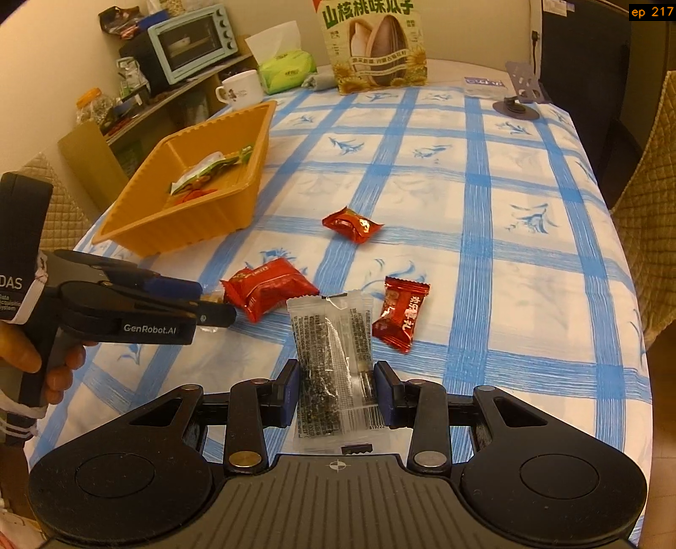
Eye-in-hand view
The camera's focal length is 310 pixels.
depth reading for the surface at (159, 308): 16.3cm.
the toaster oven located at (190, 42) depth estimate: 92.2cm.
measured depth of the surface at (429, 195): 30.7cm.
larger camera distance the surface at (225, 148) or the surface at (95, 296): The surface at (225, 148).
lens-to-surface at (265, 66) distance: 61.3cm.
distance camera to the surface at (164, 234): 30.5cm.
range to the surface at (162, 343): 16.1cm.
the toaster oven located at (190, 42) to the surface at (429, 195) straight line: 135.4cm.
